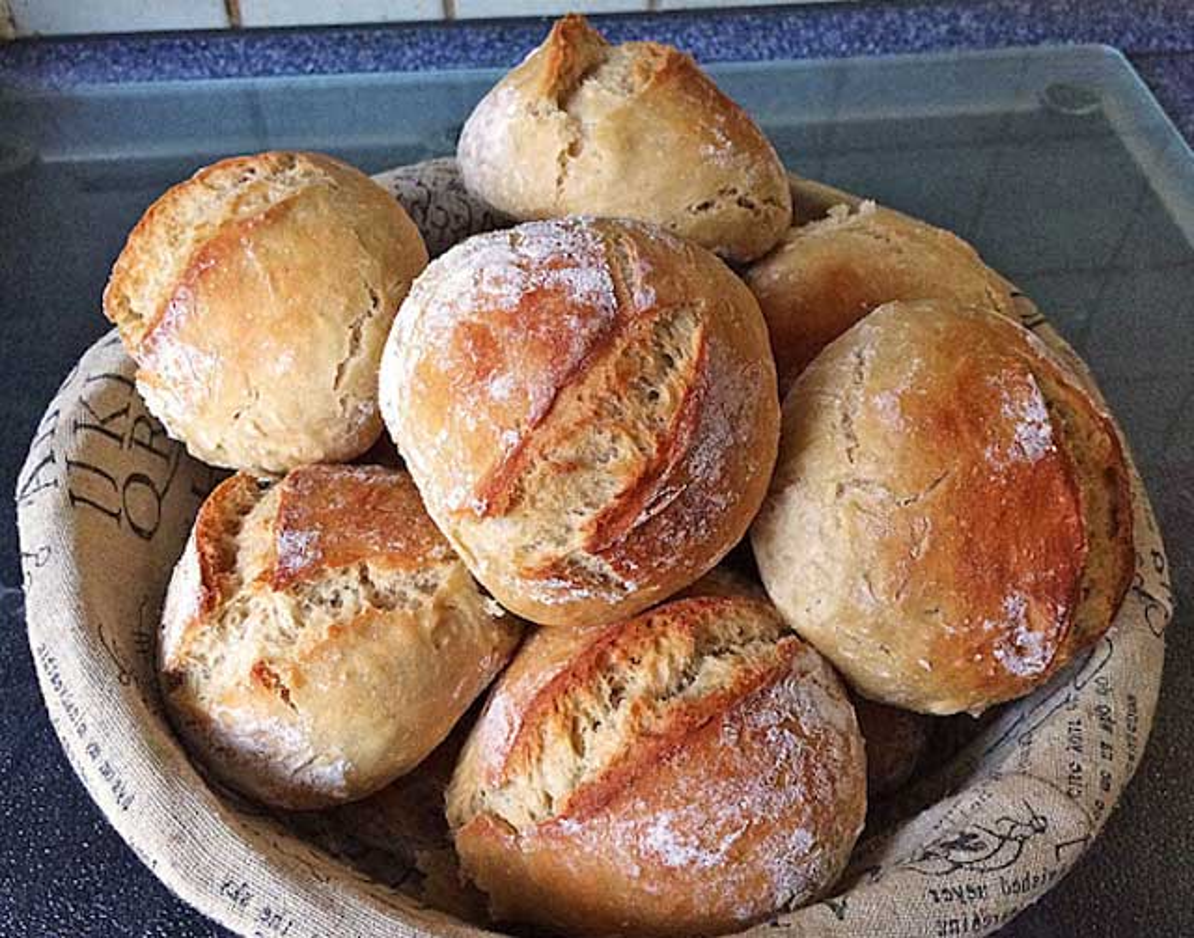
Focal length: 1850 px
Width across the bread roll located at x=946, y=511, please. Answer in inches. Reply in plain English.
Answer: That'd be about 3.7 inches.
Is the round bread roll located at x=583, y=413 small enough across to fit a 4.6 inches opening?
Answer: yes
